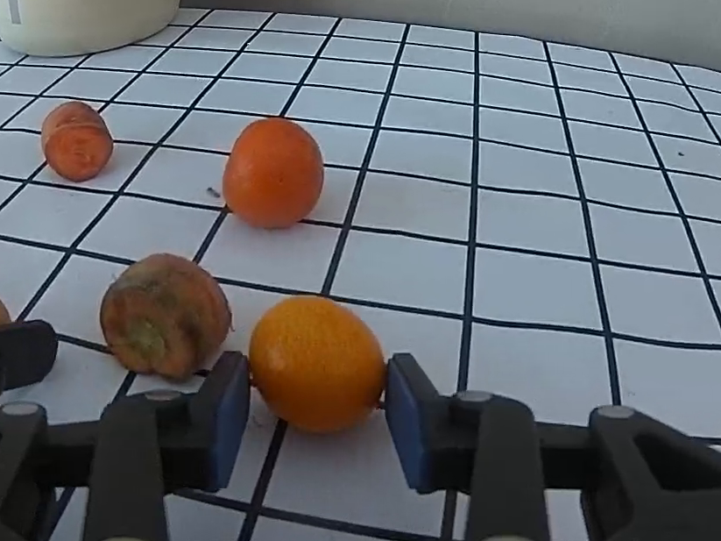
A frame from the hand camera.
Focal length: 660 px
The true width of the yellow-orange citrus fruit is 0.033 m.
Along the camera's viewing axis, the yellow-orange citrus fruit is 0.138 m out.
